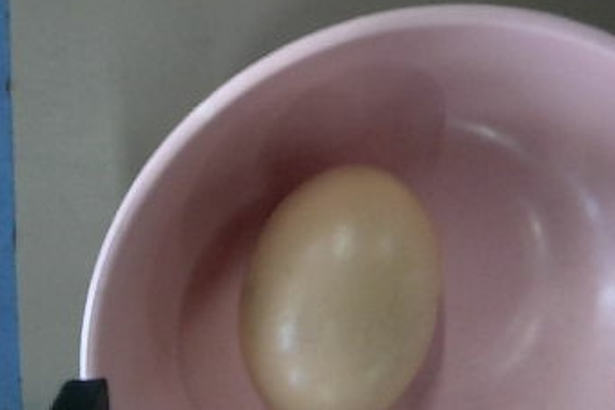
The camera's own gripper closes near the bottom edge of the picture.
Question: Fingertips to the egg located at (343, 282), what's the distance? (Unit: inches) No need to be exact. Number only.
Answer: 1

